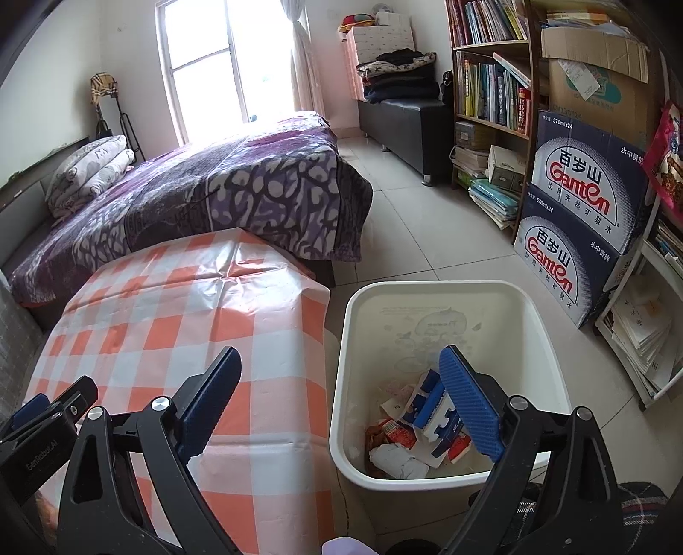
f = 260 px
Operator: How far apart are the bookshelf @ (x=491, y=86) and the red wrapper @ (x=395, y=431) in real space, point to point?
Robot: ~1.066m
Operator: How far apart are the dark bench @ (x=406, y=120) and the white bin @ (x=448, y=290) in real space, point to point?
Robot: ~1.109m
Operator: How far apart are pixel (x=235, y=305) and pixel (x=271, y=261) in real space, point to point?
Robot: ~0.106m
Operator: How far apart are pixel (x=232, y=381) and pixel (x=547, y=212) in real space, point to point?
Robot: ~0.769m
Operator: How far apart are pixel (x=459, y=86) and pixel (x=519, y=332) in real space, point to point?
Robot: ~1.023m
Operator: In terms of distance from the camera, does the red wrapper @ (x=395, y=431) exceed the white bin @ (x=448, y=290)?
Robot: yes
